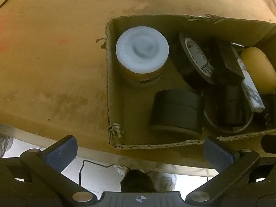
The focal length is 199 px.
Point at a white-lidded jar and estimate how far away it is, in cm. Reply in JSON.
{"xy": [142, 53], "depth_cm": 20.0}
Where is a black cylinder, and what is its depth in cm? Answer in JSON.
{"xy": [175, 109], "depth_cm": 18.9}
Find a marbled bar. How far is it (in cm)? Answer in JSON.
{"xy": [251, 90], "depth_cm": 19.5}
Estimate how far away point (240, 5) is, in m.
0.309
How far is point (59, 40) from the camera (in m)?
0.274
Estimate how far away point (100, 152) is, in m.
0.232
